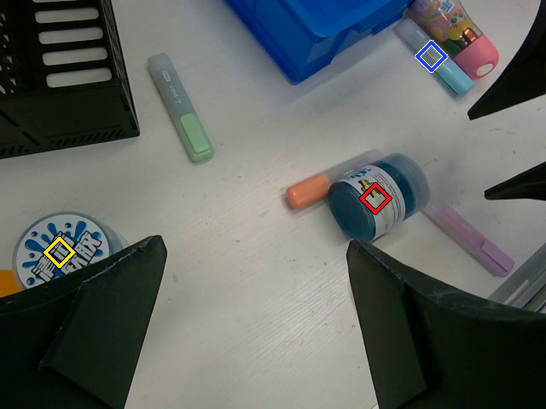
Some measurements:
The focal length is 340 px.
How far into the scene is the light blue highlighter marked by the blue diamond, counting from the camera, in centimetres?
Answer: 40.5
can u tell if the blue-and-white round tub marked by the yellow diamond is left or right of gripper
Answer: left
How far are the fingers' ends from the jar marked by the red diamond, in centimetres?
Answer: 17.3
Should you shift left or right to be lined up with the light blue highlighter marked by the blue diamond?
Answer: right
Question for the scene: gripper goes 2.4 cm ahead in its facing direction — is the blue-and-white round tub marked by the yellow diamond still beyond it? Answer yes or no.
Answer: Yes.
